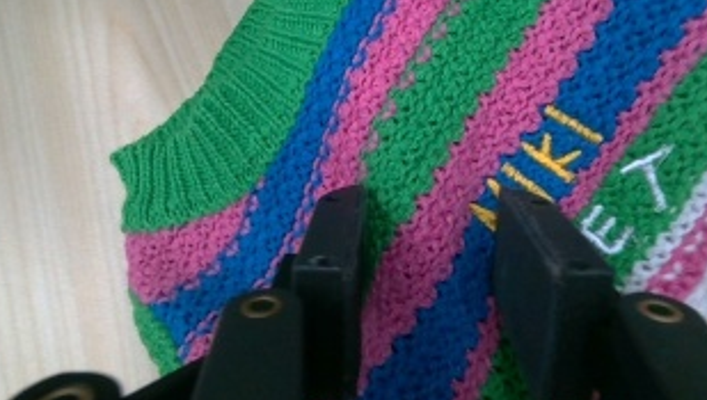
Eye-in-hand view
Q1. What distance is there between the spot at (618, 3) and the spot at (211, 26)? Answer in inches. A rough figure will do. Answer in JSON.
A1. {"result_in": 5}

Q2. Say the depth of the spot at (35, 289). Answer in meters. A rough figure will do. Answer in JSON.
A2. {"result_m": 0.15}

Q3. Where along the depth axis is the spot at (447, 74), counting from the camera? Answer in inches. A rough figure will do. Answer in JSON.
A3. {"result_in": 4}

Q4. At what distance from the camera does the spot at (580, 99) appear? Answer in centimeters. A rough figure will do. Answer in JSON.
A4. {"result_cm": 9}

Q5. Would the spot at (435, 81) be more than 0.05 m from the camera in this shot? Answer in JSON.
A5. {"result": true}

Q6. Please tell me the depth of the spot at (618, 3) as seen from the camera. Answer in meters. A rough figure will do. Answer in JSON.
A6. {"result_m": 0.09}

